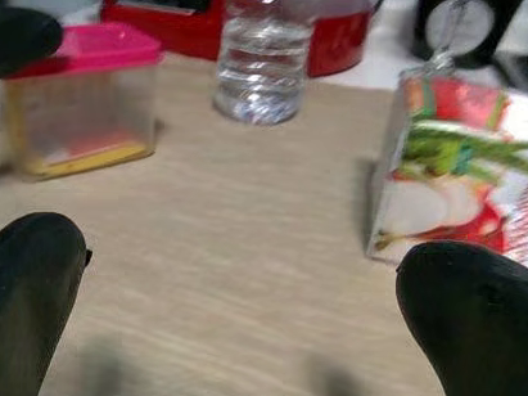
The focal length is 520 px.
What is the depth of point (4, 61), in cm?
22.1
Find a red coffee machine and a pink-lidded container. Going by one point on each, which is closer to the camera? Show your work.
Red coffee machine: at (179, 10), depth: about 45.2 cm
Pink-lidded container: at (79, 116), depth: about 25.7 cm
Depths: 25.7 < 45.2
Closer: pink-lidded container
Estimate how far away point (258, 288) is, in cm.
20.6
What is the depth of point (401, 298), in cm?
10.5
